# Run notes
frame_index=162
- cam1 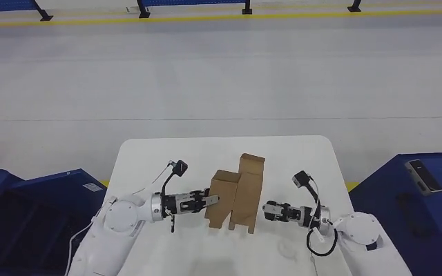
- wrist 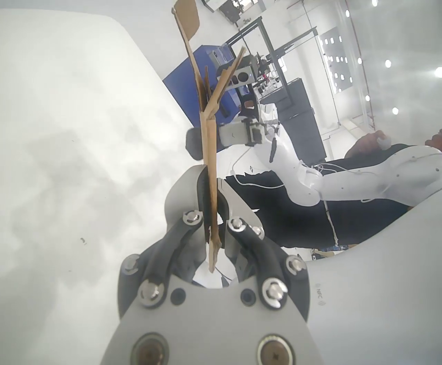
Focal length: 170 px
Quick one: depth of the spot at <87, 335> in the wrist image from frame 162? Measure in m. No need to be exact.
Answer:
around 0.21 m
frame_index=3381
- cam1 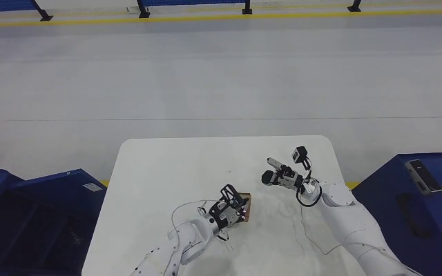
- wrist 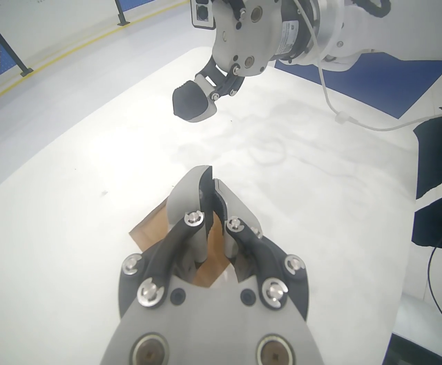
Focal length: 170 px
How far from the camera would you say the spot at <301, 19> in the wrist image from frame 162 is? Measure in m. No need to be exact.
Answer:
around 5.02 m
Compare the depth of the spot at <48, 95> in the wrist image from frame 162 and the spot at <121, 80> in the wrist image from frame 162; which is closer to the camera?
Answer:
the spot at <48, 95> in the wrist image from frame 162
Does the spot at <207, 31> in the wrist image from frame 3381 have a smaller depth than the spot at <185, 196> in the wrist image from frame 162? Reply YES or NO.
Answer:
NO
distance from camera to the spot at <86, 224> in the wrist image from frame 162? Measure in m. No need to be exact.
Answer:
around 0.25 m
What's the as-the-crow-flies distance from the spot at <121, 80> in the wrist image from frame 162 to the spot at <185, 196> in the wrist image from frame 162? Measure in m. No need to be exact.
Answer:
around 0.47 m
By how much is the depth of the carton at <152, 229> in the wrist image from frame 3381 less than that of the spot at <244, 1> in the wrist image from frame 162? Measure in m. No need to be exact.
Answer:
4.85 m
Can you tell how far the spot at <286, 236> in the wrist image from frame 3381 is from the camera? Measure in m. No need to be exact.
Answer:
around 0.22 m
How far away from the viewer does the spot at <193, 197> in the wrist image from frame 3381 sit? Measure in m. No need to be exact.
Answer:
around 0.10 m
